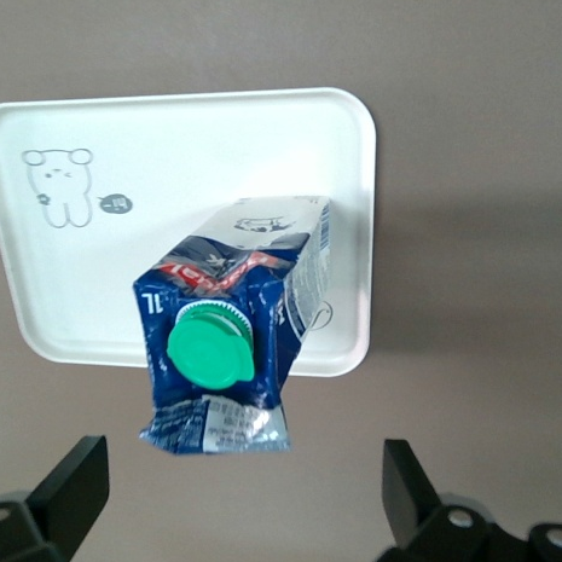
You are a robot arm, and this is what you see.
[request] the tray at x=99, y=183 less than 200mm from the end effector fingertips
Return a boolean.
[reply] false
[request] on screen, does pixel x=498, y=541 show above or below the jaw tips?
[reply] below
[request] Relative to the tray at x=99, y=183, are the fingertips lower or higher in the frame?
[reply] lower
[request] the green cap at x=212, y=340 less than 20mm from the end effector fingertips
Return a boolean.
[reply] false
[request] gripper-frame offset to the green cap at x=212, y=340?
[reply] 14mm left, then 37mm up, then 10mm forward
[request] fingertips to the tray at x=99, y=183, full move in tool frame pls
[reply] 129mm left, then 112mm up, then 215mm forward
